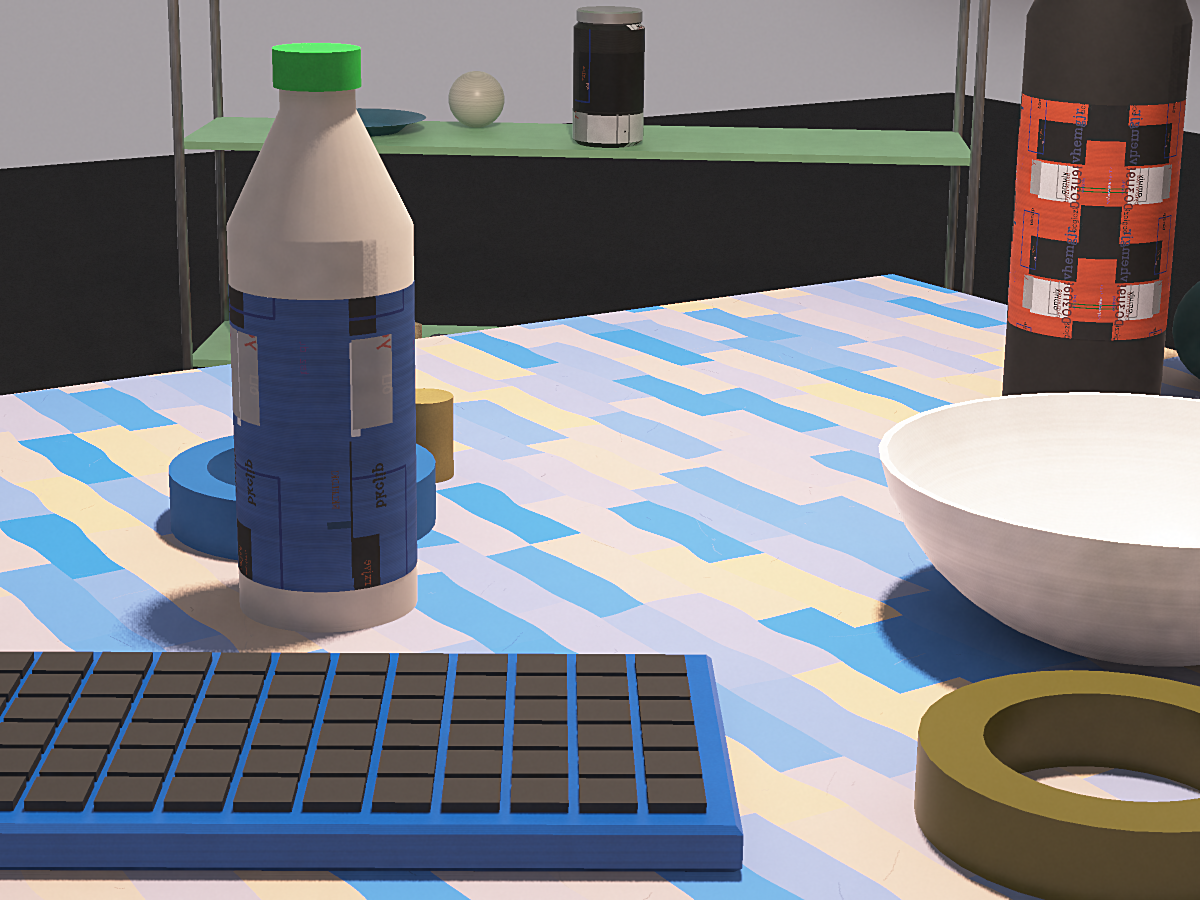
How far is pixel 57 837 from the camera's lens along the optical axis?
1.979ft

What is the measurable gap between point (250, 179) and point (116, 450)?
270mm

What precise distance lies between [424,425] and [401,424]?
16.6 centimetres

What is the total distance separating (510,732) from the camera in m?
0.67

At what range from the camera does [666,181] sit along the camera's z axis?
17.850ft

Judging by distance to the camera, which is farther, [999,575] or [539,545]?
[539,545]

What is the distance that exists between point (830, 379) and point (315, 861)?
0.58m

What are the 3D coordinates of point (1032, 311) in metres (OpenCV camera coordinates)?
(0.206, -0.066, 1.062)

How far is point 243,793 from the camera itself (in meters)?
0.62

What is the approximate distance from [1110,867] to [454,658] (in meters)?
0.23

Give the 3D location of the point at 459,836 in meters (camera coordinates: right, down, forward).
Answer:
(-0.038, 0.105, 0.605)

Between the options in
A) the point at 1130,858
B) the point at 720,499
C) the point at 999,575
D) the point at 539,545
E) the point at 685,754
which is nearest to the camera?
the point at 1130,858

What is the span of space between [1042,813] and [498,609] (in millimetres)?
266

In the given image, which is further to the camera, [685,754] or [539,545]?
[539,545]

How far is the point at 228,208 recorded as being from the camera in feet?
16.45

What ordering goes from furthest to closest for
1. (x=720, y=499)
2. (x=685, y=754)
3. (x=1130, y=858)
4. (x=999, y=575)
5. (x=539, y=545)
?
(x=720, y=499), (x=539, y=545), (x=999, y=575), (x=685, y=754), (x=1130, y=858)

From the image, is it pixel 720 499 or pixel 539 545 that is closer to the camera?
pixel 539 545

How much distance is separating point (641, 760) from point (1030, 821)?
0.12 metres

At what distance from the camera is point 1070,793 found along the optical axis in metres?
0.61

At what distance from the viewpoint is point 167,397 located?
108.3 cm

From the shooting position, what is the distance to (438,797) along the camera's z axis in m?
0.62

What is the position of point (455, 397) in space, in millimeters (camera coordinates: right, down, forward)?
(-71, -26, 1090)

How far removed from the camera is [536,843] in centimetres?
60.6
